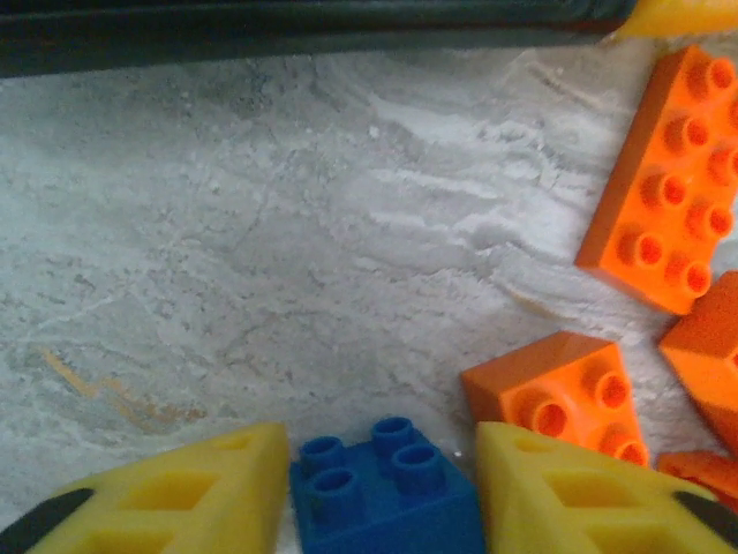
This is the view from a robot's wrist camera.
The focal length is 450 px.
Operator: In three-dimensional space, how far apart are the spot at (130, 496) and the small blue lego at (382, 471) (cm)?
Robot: 4.5 centimetres
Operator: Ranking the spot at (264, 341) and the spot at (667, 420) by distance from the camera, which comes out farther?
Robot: the spot at (667, 420)
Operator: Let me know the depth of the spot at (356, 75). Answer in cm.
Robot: 10.3 centimetres
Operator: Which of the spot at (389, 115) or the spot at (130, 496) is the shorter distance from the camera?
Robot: the spot at (130, 496)
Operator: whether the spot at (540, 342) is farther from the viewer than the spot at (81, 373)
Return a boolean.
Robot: true
